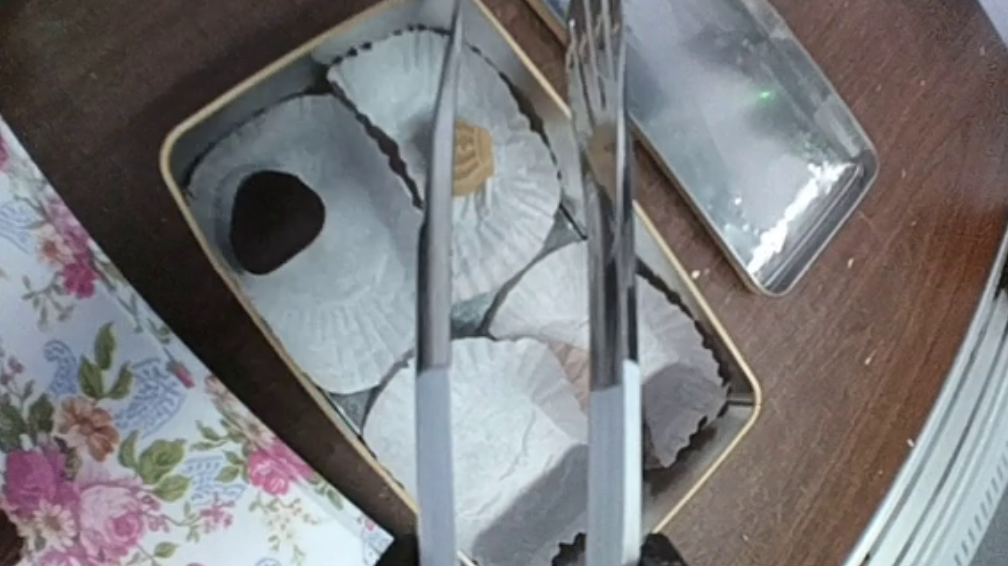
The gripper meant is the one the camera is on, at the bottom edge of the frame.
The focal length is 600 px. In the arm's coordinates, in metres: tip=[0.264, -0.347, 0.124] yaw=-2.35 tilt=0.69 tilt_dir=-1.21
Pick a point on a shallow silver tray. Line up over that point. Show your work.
Shallow silver tray: at (734, 109)
Going straight down, the gripper lands at: (422, 460)
Error right in the image ≈ 0.147 m
Error up in the image ≈ 0.156 m
Image right, in the arm's axes = (cos(yaw), sin(yaw)) = (cos(-2.35), sin(-2.35)) = (-0.703, -0.711)
Image up, in the arm's axes = (-sin(yaw), cos(yaw)) = (0.711, -0.703)
Move = error right × image right + error up × image up = 0.147 × (-0.703, -0.711) + 0.156 × (0.711, -0.703) = (0.008, -0.214) m
Target = tip + move = (0.264, -0.347) + (0.008, -0.214) = (0.272, -0.561) m
Length of the move = √(0.008² + (-0.214)²) = 0.214 m
Lined up already (within 0.02 m)? 0.214 ≥ 0.02, so no
